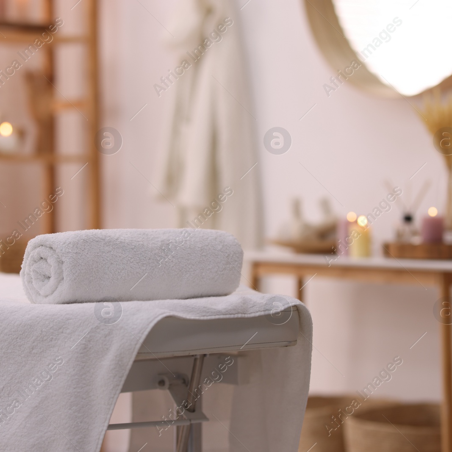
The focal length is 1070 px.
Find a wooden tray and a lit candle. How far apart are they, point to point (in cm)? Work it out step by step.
Wooden tray: pixel (436, 250), depth ≈ 274.3 cm
Lit candle: pixel (345, 233), depth ≈ 297.9 cm
Gap across the image ≈ 20.5 cm
Depth gap = 297.9 − 274.3 = 23.6 cm
Distance = √(gap across the image² + depth gap²) = √(20.5² + 23.6²) = 31.3 cm
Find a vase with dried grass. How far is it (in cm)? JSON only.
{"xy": [449, 140], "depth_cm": 281.5}
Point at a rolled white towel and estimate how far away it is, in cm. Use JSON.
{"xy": [130, 265], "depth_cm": 190.1}
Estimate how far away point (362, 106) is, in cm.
324.7
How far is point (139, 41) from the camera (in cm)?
431.5
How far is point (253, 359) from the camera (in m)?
2.004
